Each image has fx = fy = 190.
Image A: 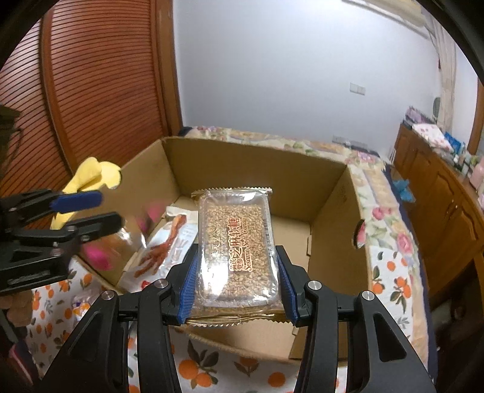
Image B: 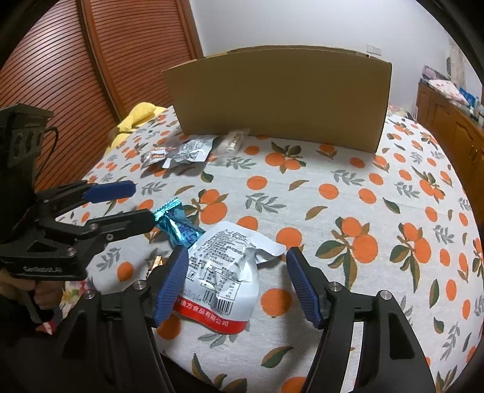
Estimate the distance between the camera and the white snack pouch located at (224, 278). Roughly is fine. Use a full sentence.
The range from the camera to the white snack pouch located at (224, 278) is 10 centimeters.
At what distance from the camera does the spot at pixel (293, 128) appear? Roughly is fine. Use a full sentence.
From where the picture was taken, the spot at pixel (293, 128) is about 22 centimeters away.
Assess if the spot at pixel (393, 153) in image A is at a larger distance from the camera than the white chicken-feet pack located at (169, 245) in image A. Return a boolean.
True
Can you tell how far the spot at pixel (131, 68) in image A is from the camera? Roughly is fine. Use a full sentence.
Seen from the camera, the spot at pixel (131, 68) in image A lies at a depth of 69 centimeters.
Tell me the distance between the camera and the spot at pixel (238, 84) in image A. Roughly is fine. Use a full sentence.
The spot at pixel (238, 84) in image A sits 168 centimeters from the camera.
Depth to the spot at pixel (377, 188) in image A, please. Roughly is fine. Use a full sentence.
From the lens, the spot at pixel (377, 188) in image A is about 81 centimeters away.
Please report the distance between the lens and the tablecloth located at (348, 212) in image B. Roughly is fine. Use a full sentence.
The range from the camera to the tablecloth located at (348, 212) in image B is 15 centimeters.
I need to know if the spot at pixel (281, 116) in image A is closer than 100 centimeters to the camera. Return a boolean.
False
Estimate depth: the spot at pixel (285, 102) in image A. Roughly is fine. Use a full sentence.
The camera sees the spot at pixel (285, 102) in image A at a depth of 168 centimeters.
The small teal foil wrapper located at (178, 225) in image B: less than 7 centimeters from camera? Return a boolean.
False
